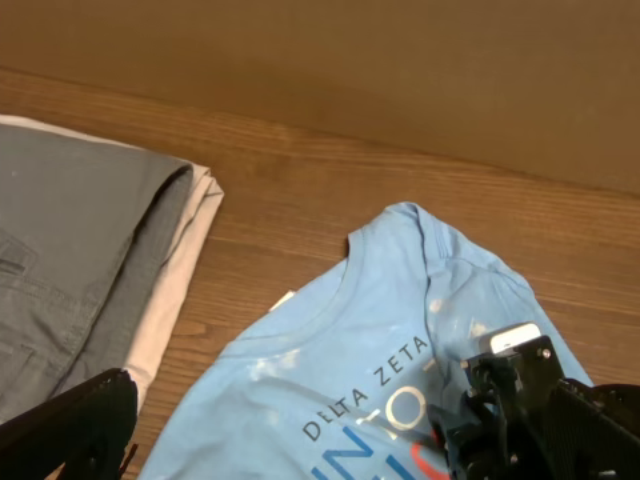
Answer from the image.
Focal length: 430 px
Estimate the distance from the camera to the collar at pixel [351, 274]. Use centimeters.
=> ~44.0 cm
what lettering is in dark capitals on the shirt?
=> DELTA ZETA
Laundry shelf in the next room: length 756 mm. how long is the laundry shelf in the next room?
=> The laundry shelf in the next room is 756 mm long.
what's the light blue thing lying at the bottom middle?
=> a t-shirt
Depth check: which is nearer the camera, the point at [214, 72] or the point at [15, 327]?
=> The point at [15, 327]
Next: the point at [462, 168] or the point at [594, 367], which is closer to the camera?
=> The point at [594, 367]
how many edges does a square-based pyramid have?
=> 8 edges
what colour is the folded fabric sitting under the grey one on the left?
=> pale pink
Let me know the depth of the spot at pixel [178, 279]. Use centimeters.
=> ~41.5 cm
